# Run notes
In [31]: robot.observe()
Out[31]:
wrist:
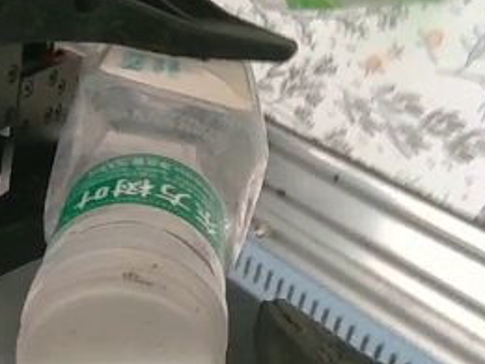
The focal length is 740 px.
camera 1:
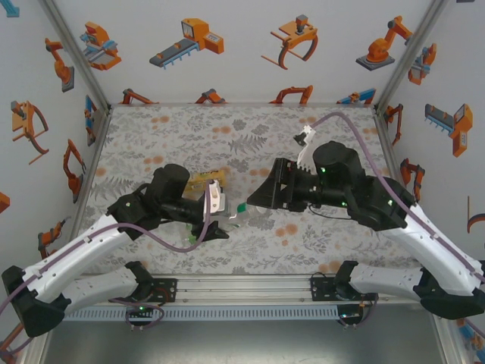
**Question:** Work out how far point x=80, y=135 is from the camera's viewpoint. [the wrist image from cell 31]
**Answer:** From the lens, point x=80, y=135 is about 18.6 centimetres away.

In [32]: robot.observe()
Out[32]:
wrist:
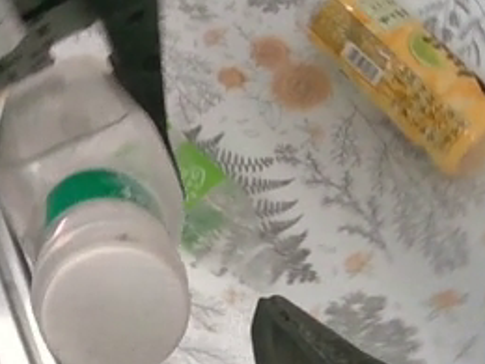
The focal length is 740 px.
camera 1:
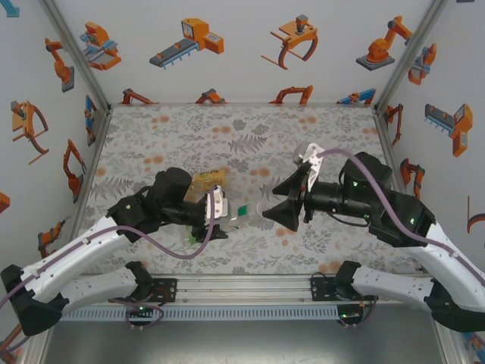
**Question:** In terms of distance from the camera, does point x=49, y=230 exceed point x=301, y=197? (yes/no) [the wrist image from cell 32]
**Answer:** no

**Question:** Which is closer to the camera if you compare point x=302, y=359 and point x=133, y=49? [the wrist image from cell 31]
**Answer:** Measured from the camera, the closer of point x=302, y=359 and point x=133, y=49 is point x=302, y=359.

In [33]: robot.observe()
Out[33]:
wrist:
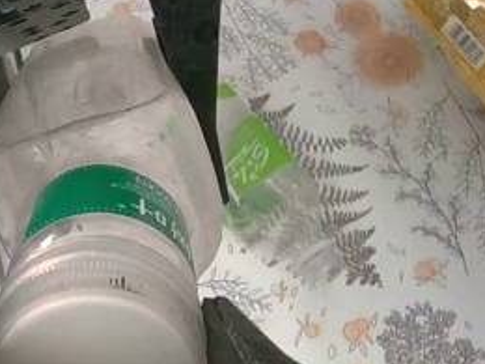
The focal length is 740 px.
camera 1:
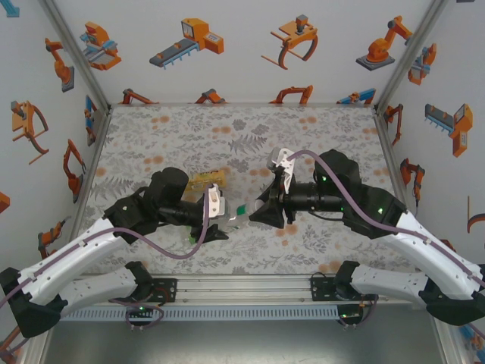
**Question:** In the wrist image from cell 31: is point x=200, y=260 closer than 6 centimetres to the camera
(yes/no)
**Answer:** no

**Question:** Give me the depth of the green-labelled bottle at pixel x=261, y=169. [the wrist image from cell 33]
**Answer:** From the look of it, the green-labelled bottle at pixel x=261, y=169 is 45.5 centimetres from the camera.

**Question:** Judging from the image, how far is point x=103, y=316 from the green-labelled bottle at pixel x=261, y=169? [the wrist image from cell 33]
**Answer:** The straight-line distance between point x=103, y=316 and the green-labelled bottle at pixel x=261, y=169 is 33.9 centimetres.

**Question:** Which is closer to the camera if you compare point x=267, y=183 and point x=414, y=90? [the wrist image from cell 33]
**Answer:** Of the two, point x=267, y=183 and point x=414, y=90, the one nearest the camera is point x=267, y=183.

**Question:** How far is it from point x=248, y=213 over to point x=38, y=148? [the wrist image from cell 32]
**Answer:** The direct distance between point x=248, y=213 and point x=38, y=148 works out to 32.8 centimetres.

